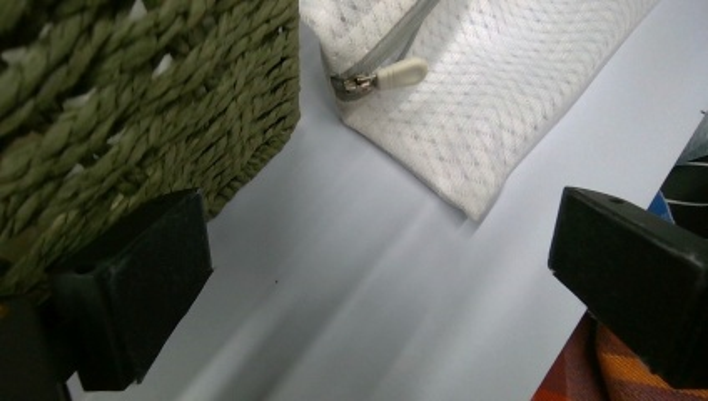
Find the depth of the point at x=528, y=186.
[A] 0.083 m
[B] 0.153 m

[B] 0.153 m

Is the distance from the camera to the point at x=580, y=121 smaller than the distance from the camera to the point at x=157, y=152?
[A] Yes
[B] No

[B] No

i need the depth for the point at x=616, y=20
[A] 0.126 m
[B] 0.181 m

[B] 0.181 m

What's the camera's distance to the point at x=591, y=241?
[A] 0.154 m
[B] 0.077 m
[C] 0.307 m

[B] 0.077 m

Looking at this photo, what's the depth of the point at x=136, y=112?
[A] 0.033 m
[B] 0.069 m
[C] 0.147 m

[B] 0.069 m

At what distance from the camera does the point at x=286, y=234 appear?
[A] 0.137 m
[B] 0.073 m
[C] 0.260 m

[A] 0.137 m

